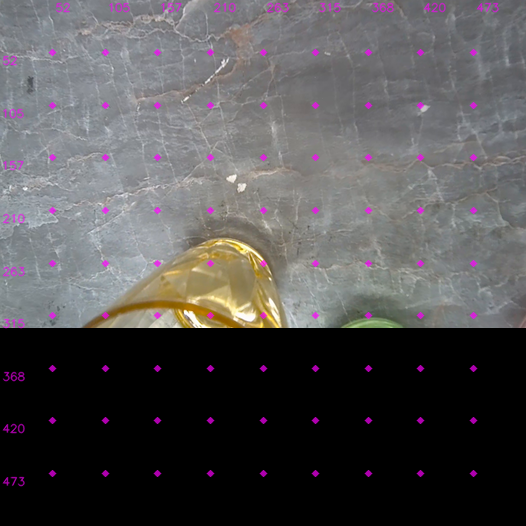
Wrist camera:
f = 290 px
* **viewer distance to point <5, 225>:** 18.1 cm
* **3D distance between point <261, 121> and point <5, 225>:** 17.2 cm
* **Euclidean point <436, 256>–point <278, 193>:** 9.6 cm
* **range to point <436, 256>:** 16.6 cm
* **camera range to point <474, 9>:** 15.5 cm
